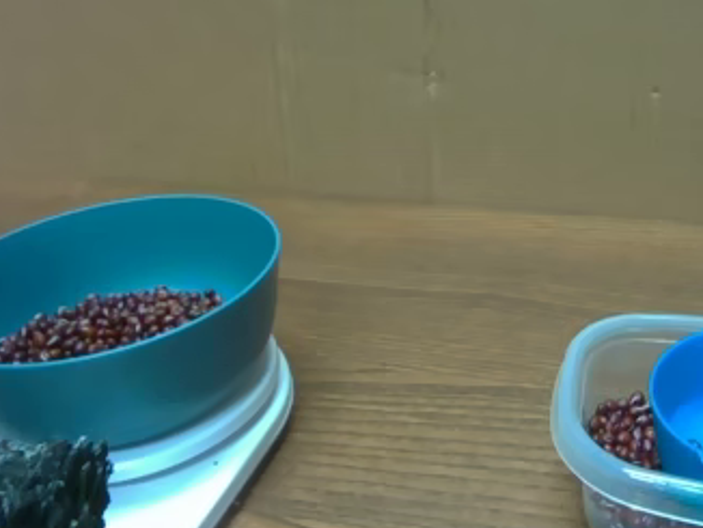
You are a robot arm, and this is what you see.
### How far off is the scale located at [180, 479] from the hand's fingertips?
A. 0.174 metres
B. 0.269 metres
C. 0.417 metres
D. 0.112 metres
B. 0.269 metres

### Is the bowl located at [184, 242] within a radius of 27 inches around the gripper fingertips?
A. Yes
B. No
A. Yes

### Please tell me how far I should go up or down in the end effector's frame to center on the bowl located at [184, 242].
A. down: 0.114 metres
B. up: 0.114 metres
A. down: 0.114 metres

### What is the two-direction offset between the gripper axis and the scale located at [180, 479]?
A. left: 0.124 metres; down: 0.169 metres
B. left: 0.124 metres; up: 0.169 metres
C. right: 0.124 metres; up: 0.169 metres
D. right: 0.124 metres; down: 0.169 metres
A. left: 0.124 metres; down: 0.169 metres

